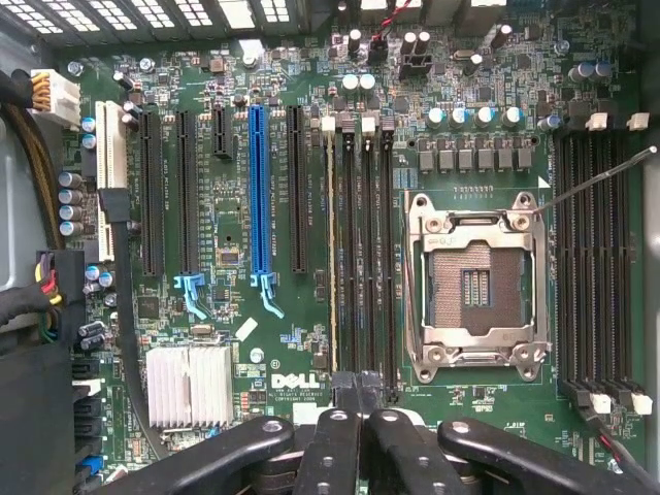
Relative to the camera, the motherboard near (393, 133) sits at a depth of 207mm.
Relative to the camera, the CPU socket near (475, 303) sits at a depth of 220mm.
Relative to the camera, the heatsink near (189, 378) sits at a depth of 220mm.
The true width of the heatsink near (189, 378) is 46mm.
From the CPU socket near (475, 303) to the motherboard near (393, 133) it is 101mm.
